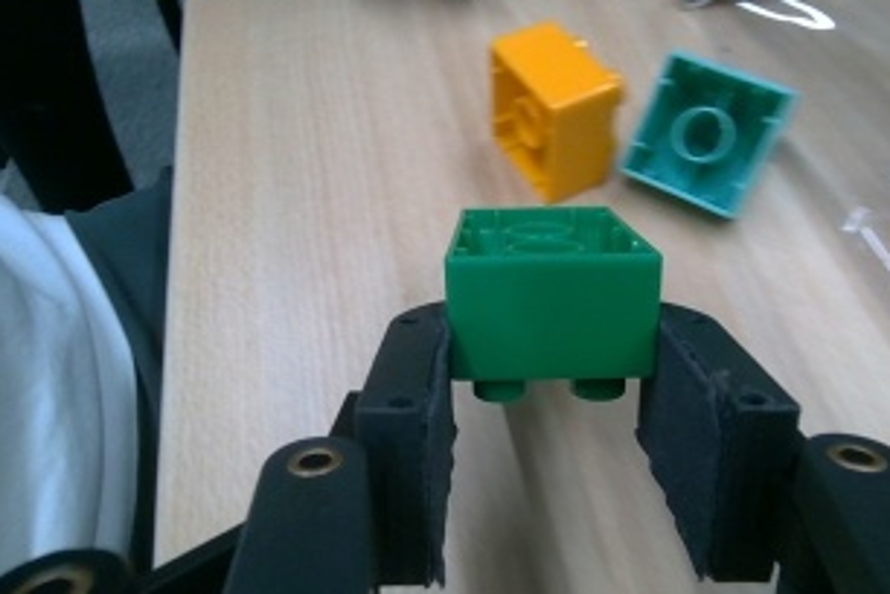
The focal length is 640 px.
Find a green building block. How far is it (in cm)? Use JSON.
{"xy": [551, 301], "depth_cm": 9.1}
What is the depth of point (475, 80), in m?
0.200
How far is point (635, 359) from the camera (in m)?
0.094
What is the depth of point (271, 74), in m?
0.205
